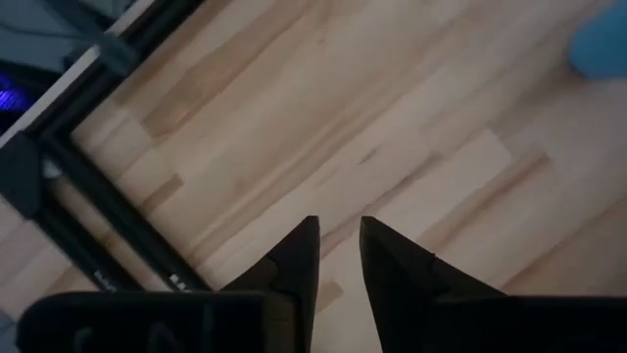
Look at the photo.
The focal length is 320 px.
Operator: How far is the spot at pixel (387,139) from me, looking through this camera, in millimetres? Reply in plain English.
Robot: From where the picture was taken, the spot at pixel (387,139) is about 297mm away.
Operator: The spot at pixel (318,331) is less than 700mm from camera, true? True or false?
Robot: True.
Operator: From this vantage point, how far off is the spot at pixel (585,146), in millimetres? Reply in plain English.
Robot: The z-distance from the camera to the spot at pixel (585,146) is 294mm.
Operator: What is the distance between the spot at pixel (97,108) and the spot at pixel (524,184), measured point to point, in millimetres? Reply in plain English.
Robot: distance from the spot at pixel (97,108) to the spot at pixel (524,184) is roughly 413mm
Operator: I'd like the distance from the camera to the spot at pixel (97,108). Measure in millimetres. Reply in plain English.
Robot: Seen from the camera, the spot at pixel (97,108) lies at a depth of 298mm.
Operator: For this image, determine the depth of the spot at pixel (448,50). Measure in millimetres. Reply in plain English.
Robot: From the lens, the spot at pixel (448,50) is about 284mm away.
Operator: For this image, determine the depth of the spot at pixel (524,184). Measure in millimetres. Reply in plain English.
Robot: The estimated depth of the spot at pixel (524,184) from the camera is 300mm.
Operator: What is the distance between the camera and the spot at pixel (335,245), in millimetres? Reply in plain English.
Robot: The spot at pixel (335,245) is at a depth of 313mm.
